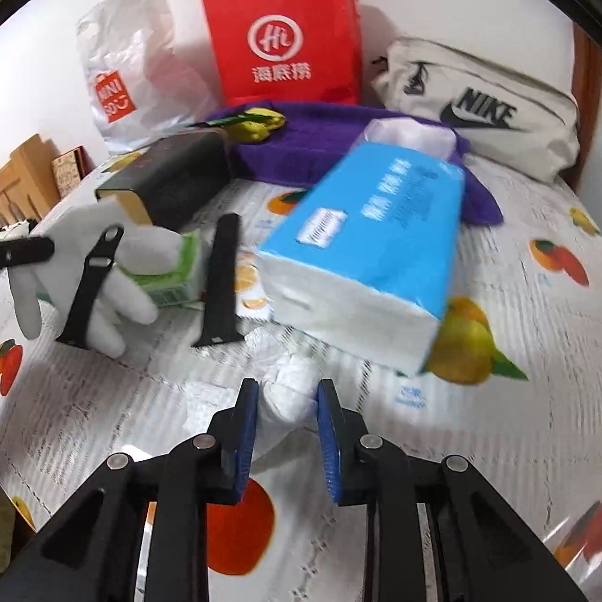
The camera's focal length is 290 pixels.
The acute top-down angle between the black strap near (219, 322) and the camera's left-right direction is 87 degrees.
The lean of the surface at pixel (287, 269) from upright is 2 degrees.
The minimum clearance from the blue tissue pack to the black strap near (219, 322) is 0.020m.
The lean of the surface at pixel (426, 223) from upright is 86 degrees.
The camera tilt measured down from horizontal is 52 degrees.
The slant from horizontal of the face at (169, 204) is 89 degrees.
